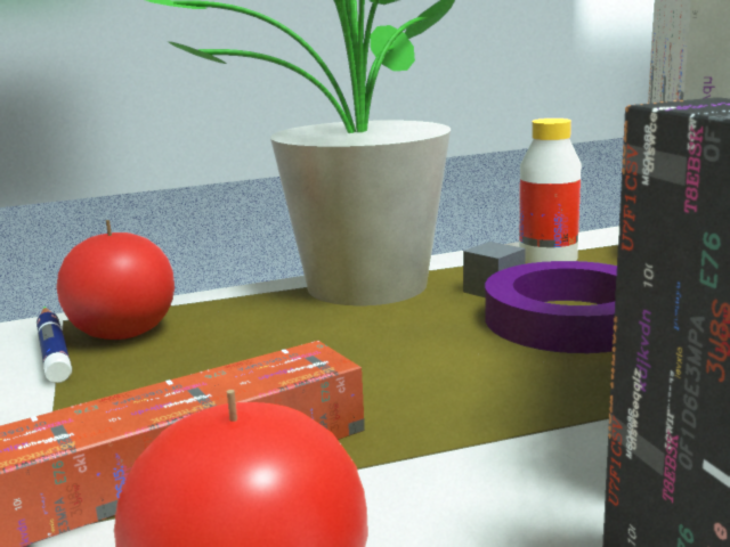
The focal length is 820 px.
When you look at this photo, can you tell me which of the two, the marker near (53,347) or pixel (261,511), is positioned farther away from the camera that took it? -> the marker near (53,347)
When you look at this photo, can you tell me which of the two, the bottle near (550,194) or pixel (507,537), is positioned farther away from the camera that took it? -> the bottle near (550,194)
When you look at this photo, can you tell me which of the two, the block near (487,264) or pixel (654,405), is positioned farther away from the camera that took it? -> the block near (487,264)
When you look at this photo, can you tell me which of the two, pixel (267,465) or pixel (345,207), is positioned farther away from the camera that took it? -> pixel (345,207)
